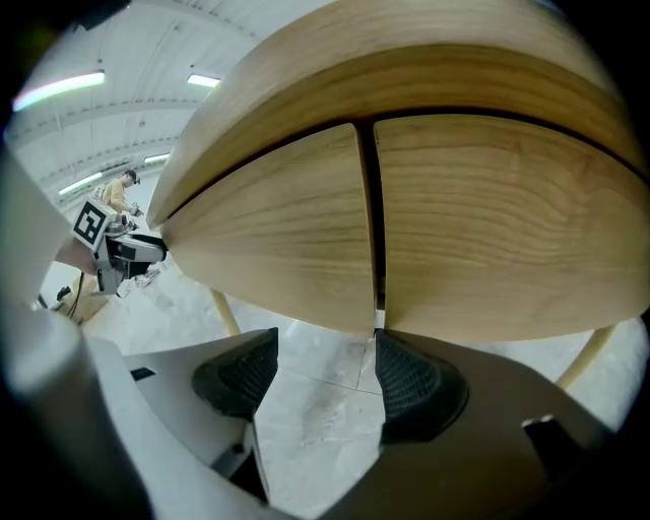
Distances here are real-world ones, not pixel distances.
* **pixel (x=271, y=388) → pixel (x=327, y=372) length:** 6 in
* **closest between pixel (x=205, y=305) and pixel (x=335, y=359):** Pixel (x=335, y=359)
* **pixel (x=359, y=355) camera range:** 14 in
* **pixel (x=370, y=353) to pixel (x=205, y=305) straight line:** 33 in
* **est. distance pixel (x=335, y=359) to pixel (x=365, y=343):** 4 in
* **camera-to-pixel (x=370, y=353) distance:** 14 in
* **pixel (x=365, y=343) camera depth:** 15 in
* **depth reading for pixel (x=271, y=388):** 12 in
